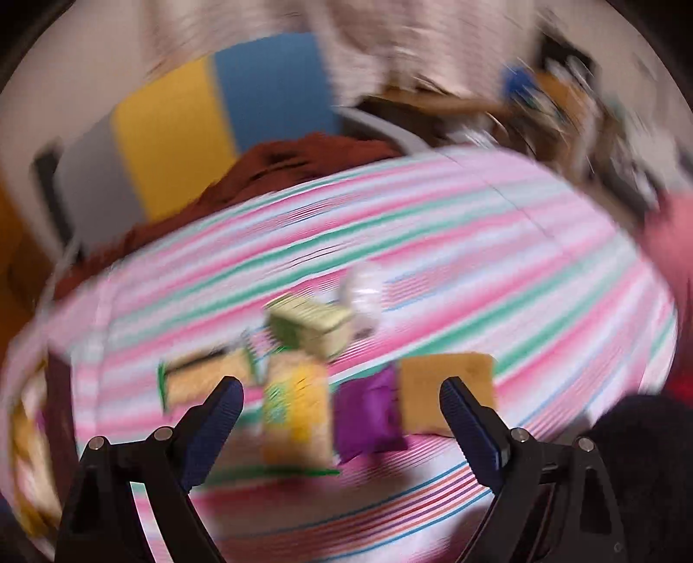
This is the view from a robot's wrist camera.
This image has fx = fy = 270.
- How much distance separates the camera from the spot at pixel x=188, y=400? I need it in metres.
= 0.195
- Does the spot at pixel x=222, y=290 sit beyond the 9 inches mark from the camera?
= yes
